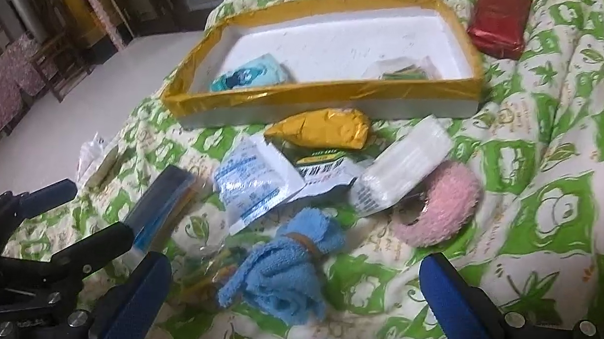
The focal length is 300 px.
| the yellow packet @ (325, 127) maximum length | 6.7 centimeters. |
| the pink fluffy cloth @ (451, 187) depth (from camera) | 14.0 centimeters. |
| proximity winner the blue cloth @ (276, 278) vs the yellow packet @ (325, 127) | The blue cloth. |
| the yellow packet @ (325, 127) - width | 2.7 centimeters. |
